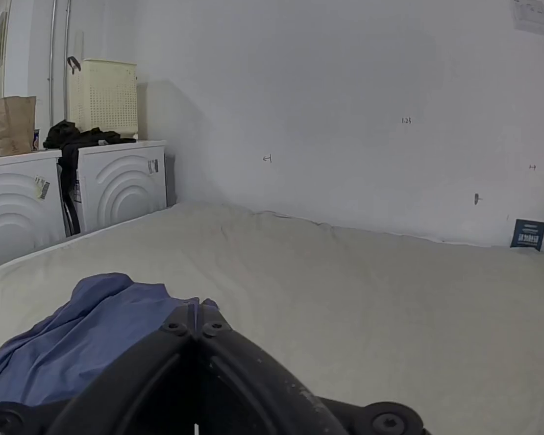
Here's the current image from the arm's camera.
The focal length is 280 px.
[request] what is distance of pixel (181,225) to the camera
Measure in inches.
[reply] 42.2 in
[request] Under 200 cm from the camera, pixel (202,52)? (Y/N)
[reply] Y
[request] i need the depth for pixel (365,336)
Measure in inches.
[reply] 20.8 in
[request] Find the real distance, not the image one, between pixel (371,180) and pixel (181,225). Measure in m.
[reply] 0.820 m
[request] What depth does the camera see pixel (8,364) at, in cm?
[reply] 31.7 cm
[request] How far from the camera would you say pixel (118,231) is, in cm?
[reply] 95.4 cm
